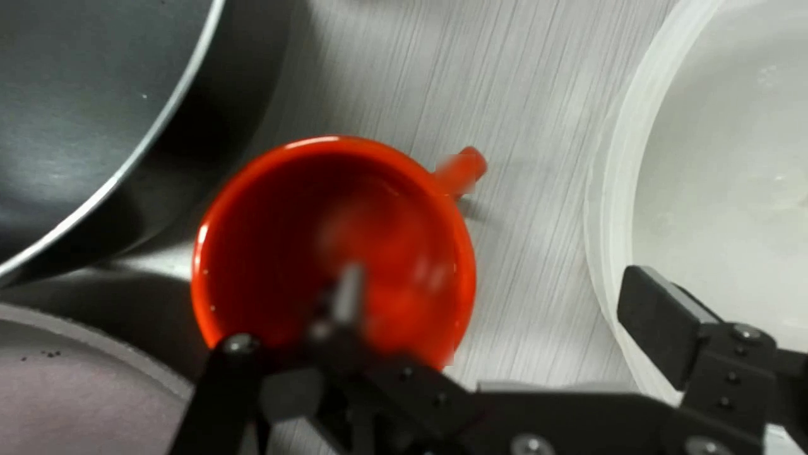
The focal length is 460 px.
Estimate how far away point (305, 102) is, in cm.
21.6
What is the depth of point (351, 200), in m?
0.198
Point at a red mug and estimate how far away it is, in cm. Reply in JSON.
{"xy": [332, 203], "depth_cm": 19.7}
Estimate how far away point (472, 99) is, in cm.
21.5
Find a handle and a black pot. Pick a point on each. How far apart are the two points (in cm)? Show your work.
Handle: at (464, 168), depth ≈ 20.5 cm
Black pot: at (139, 78), depth ≈ 21.3 cm
Offset in the image plane ≈ 15.4 cm
Depth offset = 21.3 − 20.5 = 0.8 cm
Total distance = √(offset in the image plane² + depth offset²) = √(15.4² + 0.8²) = 15.4 cm
